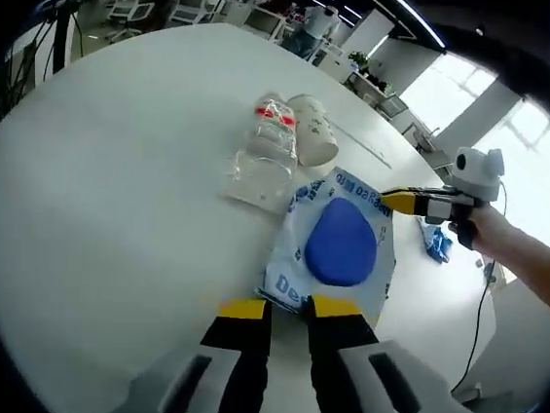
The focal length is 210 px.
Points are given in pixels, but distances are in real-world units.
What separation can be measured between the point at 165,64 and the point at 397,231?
1.647 ft

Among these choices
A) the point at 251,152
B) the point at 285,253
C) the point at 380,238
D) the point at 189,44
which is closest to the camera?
the point at 285,253

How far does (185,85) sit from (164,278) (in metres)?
0.266

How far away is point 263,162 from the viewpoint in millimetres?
174

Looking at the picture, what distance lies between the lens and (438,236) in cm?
36.5

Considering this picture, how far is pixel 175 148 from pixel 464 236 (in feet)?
1.332

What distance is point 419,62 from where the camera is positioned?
2.973 meters

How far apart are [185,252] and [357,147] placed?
0.409m

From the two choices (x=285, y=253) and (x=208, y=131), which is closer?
(x=285, y=253)

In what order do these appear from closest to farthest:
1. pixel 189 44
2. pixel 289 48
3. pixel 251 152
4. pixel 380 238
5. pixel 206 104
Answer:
pixel 251 152
pixel 380 238
pixel 206 104
pixel 189 44
pixel 289 48

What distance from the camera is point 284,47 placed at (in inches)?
82.07

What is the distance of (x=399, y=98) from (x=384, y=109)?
365mm

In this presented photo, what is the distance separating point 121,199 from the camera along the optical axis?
130 millimetres

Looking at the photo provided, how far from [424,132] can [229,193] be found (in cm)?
365.4

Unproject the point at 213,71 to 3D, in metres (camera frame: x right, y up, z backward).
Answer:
(-0.117, 0.246, -0.306)

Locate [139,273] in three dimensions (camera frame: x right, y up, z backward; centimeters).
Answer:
(-9.3, -4.5, -11.2)

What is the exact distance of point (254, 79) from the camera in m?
0.360

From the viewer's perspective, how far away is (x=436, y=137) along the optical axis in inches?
90.11

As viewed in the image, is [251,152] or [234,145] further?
[234,145]

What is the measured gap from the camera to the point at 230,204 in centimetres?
18.0

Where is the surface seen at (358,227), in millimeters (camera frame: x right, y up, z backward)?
(88, -22, -203)

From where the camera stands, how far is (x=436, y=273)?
1.060 ft
